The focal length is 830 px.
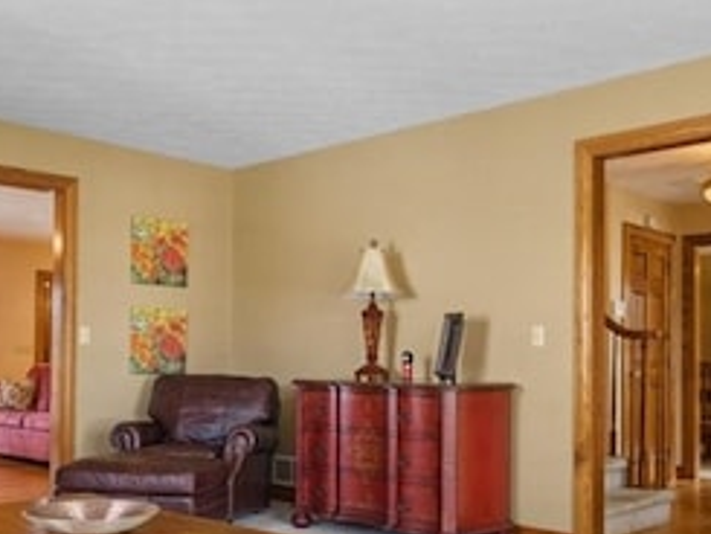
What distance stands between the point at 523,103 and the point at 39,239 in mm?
7192

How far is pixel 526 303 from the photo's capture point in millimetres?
4771

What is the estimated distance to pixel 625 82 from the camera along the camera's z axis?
4535mm

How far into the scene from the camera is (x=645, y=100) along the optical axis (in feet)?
14.6

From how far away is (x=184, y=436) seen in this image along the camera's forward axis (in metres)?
5.45

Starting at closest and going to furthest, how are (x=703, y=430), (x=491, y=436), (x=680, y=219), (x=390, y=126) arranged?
(x=491, y=436) < (x=390, y=126) < (x=680, y=219) < (x=703, y=430)

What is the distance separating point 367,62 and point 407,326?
68.5 inches

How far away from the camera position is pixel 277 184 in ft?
20.5

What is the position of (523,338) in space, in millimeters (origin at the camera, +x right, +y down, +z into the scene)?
(937, 423, 4759)

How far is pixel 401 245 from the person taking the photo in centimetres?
541

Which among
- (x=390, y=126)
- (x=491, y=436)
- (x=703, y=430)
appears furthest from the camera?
(x=703, y=430)

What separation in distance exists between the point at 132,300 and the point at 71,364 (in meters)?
0.65

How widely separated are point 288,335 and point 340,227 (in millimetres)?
889

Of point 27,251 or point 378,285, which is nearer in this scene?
point 378,285

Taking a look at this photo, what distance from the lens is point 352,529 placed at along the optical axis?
4.88 metres

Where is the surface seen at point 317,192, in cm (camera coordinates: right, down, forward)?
(-28, -49, 597)

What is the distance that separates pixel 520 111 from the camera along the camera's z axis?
16.2 feet

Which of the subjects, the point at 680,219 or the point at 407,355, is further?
the point at 680,219

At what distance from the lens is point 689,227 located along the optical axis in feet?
25.5

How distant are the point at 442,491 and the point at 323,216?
2.33 meters

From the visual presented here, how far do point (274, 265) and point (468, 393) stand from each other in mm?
2230

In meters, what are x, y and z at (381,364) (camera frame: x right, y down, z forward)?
(0.16, 0.65, 5.37)

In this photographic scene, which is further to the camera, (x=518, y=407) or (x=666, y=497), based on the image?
(x=666, y=497)
